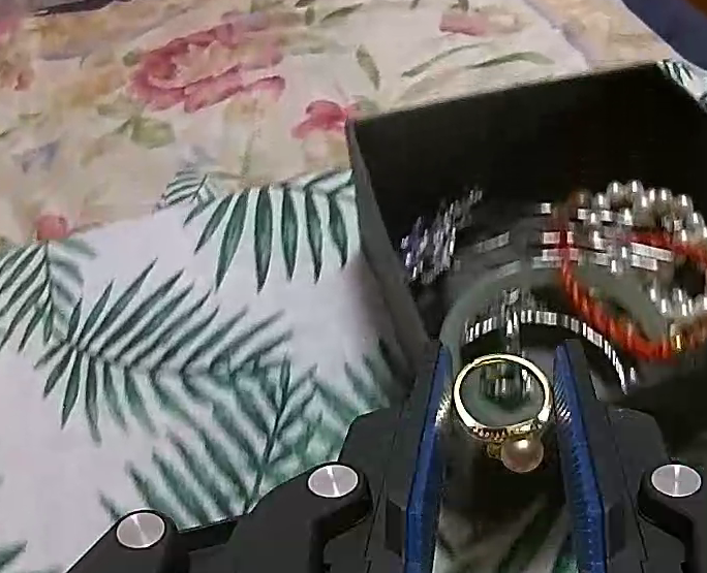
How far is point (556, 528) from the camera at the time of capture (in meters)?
0.172

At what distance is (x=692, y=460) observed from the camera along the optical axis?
17.5 centimetres

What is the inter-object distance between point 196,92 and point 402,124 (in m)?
0.782

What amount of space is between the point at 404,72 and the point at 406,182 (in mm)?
699

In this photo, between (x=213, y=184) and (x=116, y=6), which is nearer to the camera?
(x=213, y=184)

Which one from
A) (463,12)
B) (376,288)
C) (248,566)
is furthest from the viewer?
(463,12)

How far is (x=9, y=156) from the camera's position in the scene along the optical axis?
2.792 ft

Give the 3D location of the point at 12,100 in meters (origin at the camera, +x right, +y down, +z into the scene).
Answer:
(-0.614, -0.290, 0.966)

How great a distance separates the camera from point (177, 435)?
21.3cm

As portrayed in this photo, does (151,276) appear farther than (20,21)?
No

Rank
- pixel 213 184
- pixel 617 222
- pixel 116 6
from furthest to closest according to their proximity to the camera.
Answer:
1. pixel 116 6
2. pixel 213 184
3. pixel 617 222

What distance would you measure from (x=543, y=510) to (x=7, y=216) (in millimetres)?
791

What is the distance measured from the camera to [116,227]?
28.5 cm

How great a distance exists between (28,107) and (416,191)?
96.4 cm

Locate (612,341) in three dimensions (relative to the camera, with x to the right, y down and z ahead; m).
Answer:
(0.074, 0.017, 0.174)

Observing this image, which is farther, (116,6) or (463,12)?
(116,6)

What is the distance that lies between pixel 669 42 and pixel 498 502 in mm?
937

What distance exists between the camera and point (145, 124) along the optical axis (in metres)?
0.877

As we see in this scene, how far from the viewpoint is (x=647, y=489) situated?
7.5 cm

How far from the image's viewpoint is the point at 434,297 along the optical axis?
21.1 centimetres

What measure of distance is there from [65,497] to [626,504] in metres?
0.192

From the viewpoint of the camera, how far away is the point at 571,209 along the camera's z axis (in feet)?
0.770

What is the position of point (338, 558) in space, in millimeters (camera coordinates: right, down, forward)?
(-3, 35, 78)
